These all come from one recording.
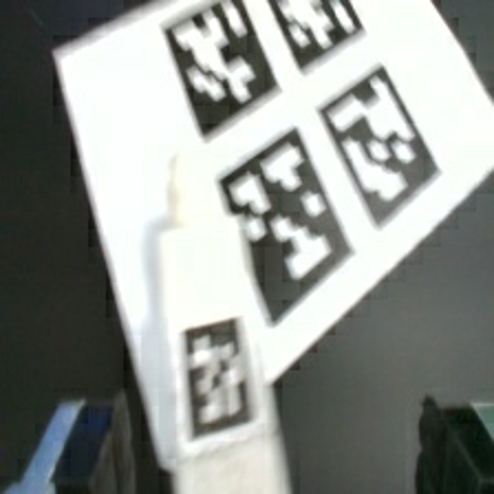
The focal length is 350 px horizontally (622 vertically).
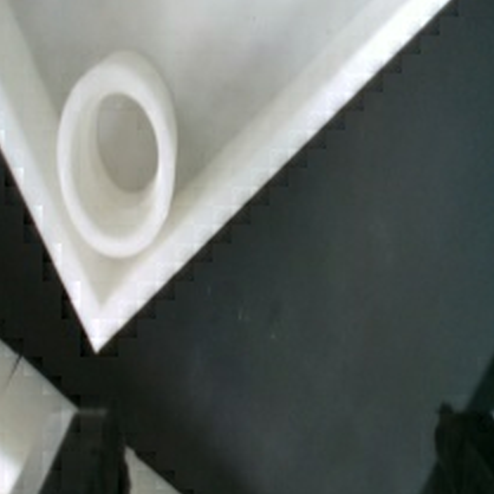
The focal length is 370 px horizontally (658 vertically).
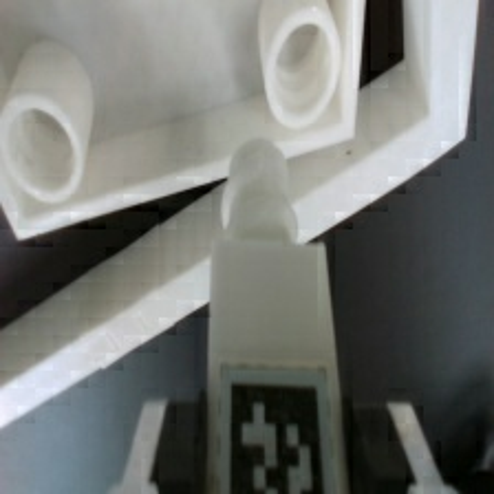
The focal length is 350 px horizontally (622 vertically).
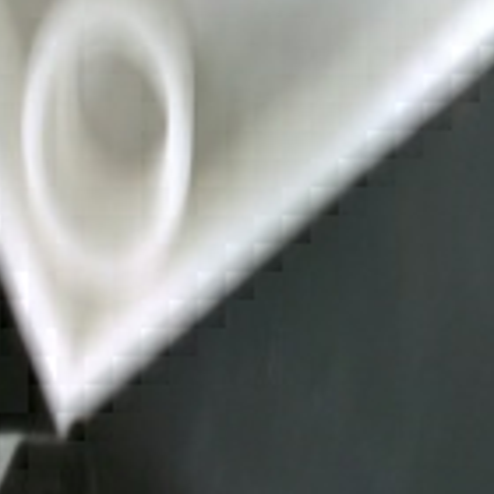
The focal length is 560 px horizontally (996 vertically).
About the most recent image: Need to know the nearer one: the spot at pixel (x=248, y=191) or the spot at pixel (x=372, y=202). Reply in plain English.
Weighing the spot at pixel (x=248, y=191) against the spot at pixel (x=372, y=202) for camera distance, the nearer is the spot at pixel (x=248, y=191).
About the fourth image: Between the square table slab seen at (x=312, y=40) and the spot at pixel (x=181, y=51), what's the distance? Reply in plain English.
In the real scene, the square table slab seen at (x=312, y=40) and the spot at pixel (x=181, y=51) are separated by 3.4 cm, point to point.
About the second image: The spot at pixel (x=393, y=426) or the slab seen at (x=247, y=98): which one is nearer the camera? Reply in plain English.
Of the spot at pixel (x=393, y=426) and the slab seen at (x=247, y=98), the shallower in depth is the slab seen at (x=247, y=98).
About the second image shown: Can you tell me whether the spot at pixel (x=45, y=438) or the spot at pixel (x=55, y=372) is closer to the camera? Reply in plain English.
Of the spot at pixel (x=45, y=438) and the spot at pixel (x=55, y=372), the shallower in depth is the spot at pixel (x=45, y=438).
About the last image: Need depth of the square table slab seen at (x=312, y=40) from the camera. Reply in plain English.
The estimated depth of the square table slab seen at (x=312, y=40) from the camera is 14.2 cm.
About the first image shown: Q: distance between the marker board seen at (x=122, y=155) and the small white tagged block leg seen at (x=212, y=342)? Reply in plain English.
The distance separating the marker board seen at (x=122, y=155) and the small white tagged block leg seen at (x=212, y=342) is roughly 8.4 cm.
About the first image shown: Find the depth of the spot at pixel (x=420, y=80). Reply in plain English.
Along the camera's viewing axis, the spot at pixel (x=420, y=80) is 20.3 cm out.
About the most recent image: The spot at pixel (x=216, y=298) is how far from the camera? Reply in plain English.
Measured from the camera, the spot at pixel (x=216, y=298) is 15.7 cm away.
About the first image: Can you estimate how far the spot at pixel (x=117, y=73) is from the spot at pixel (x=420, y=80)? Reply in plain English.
The distance of the spot at pixel (x=420, y=80) from the spot at pixel (x=117, y=73) is about 16.8 cm.
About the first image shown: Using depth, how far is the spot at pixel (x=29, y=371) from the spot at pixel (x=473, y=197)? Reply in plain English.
The vector from the spot at pixel (x=29, y=371) to the spot at pixel (x=473, y=197) has a length of 20.9 cm.
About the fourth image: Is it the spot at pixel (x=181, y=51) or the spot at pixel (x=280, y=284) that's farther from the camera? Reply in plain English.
Of the two, the spot at pixel (x=181, y=51) and the spot at pixel (x=280, y=284), the farther is the spot at pixel (x=280, y=284).
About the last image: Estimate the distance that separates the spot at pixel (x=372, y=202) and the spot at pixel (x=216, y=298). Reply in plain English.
From the spot at pixel (x=372, y=202) to the spot at pixel (x=216, y=298) it is 4.6 cm.
